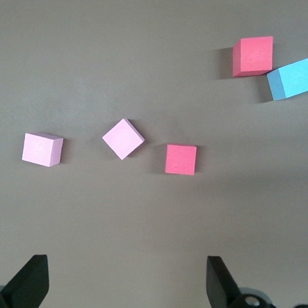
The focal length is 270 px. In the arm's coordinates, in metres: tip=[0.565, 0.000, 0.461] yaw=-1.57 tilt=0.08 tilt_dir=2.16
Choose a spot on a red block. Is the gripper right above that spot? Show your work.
Red block: pixel (181, 160)
Spot straight below the gripper: (153, 169)
Error right in the image ≈ 0.060 m
Error up in the image ≈ 0.027 m
Image right, in the arm's axes = (cos(yaw), sin(yaw)) = (cos(-1.57), sin(-1.57)) = (0.001, -1.000)
Image up, in the arm's axes = (-sin(yaw), cos(yaw)) = (1.000, 0.001)
Move = error right * image right + error up * image up = 0.060 * (0.001, -1.000) + 0.027 * (1.000, 0.001) = (0.027, -0.060) m
Target = tip + move = (0.565, 0.000) + (0.027, -0.060) = (0.592, -0.060) m
Length of the move = sqrt(0.027^2 + (-0.060)^2) = 0.066 m
Lined up (within 0.02 m)? 0.066 >= 0.02, so no
